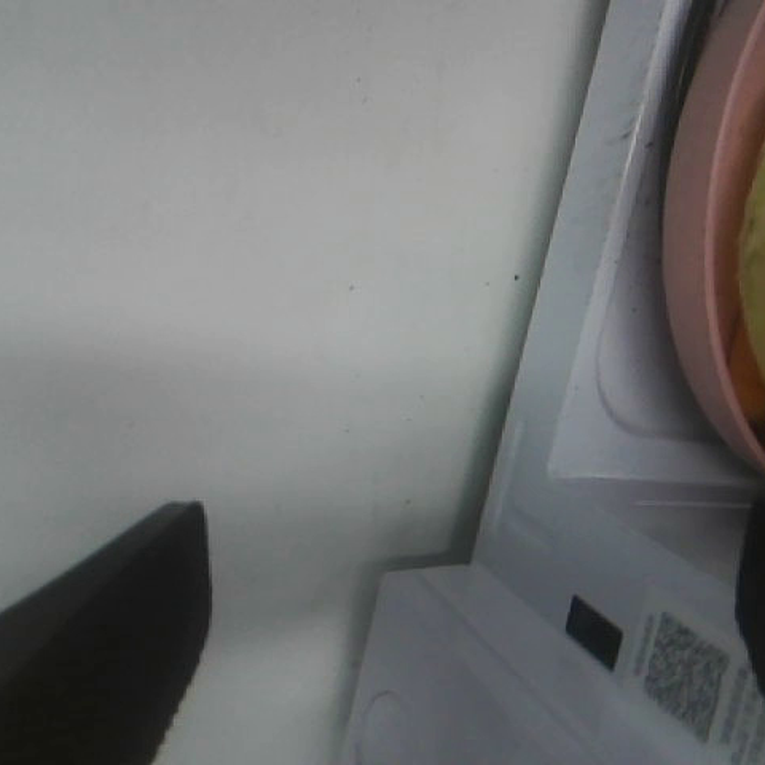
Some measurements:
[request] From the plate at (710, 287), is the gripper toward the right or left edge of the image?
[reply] left
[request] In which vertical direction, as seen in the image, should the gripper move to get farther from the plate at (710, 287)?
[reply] down
